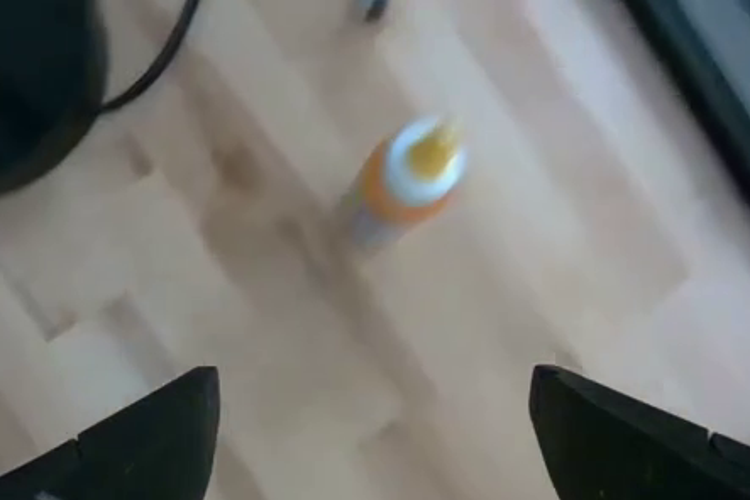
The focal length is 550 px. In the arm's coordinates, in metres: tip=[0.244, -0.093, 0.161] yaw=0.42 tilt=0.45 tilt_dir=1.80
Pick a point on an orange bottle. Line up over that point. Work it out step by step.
Orange bottle: pixel (402, 178)
Where the gripper would land: (325, 372)
Gap right in the image ≈ 0.021 m
Gap up in the image ≈ 0.071 m
Image right, in the arm's axes = (cos(yaw), sin(yaw)) = (cos(0.42), sin(0.42)) = (0.913, 0.408)
Image up, in the arm's axes = (-sin(yaw), cos(yaw)) = (-0.408, 0.913)
Move = gap right * image right + gap up * image up = 0.021 * (0.913, 0.408) + 0.071 * (-0.408, 0.913) = (-0.010, 0.073) m
Target = tip + move = (0.244, -0.093) + (-0.010, 0.073) = (0.234, -0.020) m
Length of the move = sqrt((-0.010)^2 + 0.073^2) = 0.074 m
Lined up already (within 0.02 m)? 0.074 >= 0.02, so no
